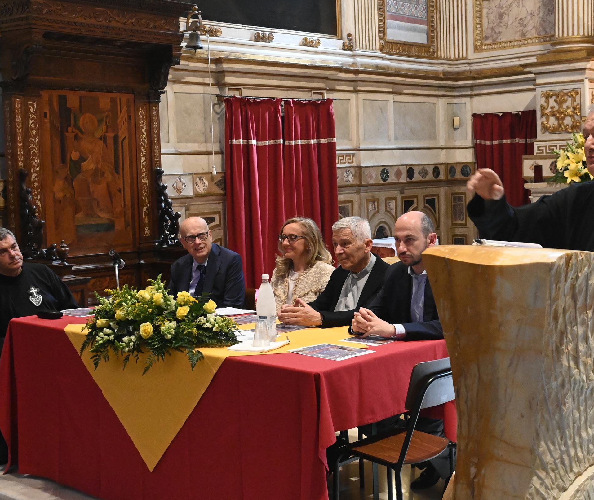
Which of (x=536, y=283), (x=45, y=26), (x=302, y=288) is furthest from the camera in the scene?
(x=45, y=26)

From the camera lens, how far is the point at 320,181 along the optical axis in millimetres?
9955

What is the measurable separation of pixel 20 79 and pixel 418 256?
4.30 metres

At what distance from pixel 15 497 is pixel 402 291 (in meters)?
2.24

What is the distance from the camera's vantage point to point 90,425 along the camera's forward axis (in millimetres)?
4087

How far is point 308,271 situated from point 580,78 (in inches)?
252

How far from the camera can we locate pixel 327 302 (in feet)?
15.1

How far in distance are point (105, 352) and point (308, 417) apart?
1220 mm

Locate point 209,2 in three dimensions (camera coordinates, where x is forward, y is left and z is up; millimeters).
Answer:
(8801, 964, 2730)

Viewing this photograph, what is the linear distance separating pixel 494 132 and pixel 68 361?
8552 mm

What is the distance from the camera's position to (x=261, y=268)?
359 inches

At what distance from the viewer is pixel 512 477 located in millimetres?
1420

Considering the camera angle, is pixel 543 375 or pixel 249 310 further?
pixel 249 310

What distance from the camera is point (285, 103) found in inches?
375

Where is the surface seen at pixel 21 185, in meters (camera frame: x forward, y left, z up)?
(6.76, 2.30, 0.54)

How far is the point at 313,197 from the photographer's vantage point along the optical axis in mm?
9775

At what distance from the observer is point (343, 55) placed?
1027 centimetres

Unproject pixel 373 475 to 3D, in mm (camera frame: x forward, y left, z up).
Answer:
(3824, -365, -1074)

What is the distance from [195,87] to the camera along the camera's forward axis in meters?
8.77

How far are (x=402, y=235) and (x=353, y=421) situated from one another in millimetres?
1072

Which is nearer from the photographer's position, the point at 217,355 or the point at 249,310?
the point at 217,355

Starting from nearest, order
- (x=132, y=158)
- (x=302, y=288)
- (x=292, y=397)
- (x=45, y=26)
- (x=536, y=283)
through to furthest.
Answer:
(x=536, y=283)
(x=292, y=397)
(x=302, y=288)
(x=45, y=26)
(x=132, y=158)

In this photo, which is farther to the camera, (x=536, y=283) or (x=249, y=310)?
(x=249, y=310)
